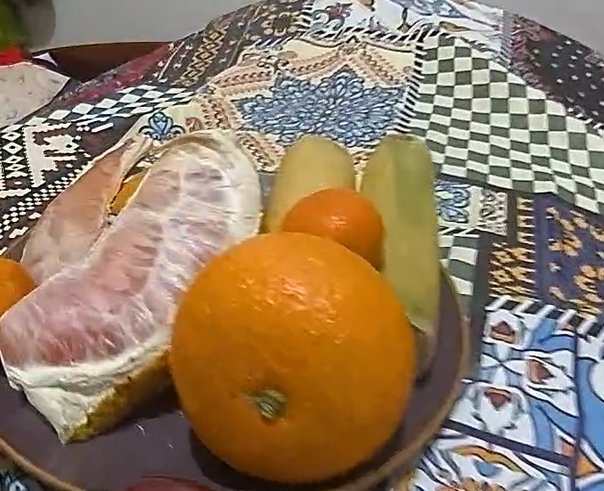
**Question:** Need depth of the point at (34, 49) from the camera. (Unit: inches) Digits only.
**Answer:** 62.1

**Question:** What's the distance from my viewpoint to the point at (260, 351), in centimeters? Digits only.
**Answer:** 12.5

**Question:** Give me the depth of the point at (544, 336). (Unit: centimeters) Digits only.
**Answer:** 20.5

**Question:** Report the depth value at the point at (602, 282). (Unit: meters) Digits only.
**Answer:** 0.257

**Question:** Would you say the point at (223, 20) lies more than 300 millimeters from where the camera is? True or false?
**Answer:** True.

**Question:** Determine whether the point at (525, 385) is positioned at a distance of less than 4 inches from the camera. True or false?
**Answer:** False.

